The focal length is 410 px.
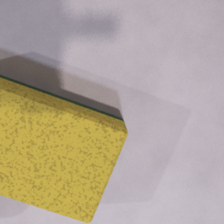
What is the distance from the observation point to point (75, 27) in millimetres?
247

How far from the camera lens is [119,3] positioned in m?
0.245

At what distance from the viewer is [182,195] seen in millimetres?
281

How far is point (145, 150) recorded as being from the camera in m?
0.270

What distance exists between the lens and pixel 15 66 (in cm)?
25.0

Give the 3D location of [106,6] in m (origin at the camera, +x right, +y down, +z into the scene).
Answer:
(-0.003, -0.062, 0.245)

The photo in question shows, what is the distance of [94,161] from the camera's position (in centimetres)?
24.2

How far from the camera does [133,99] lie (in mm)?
261

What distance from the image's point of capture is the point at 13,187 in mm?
243
